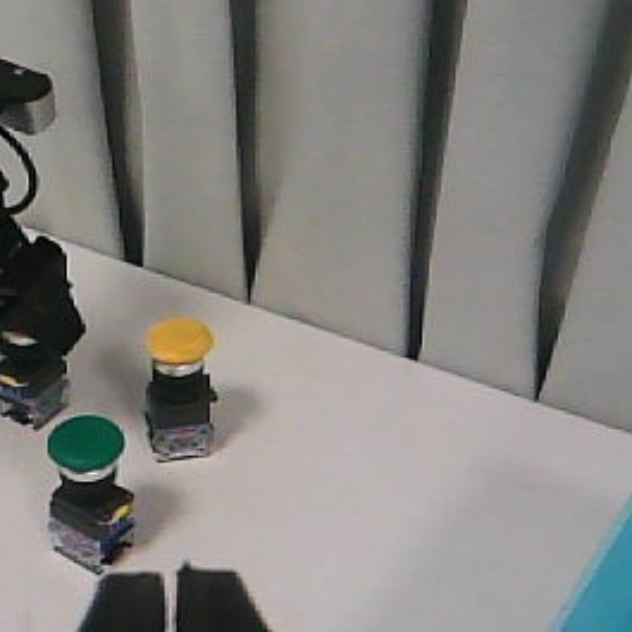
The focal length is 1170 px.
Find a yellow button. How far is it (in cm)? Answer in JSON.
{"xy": [180, 339], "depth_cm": 64.3}
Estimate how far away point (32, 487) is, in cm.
66.3
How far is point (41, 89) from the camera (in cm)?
56.8
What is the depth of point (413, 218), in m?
0.703
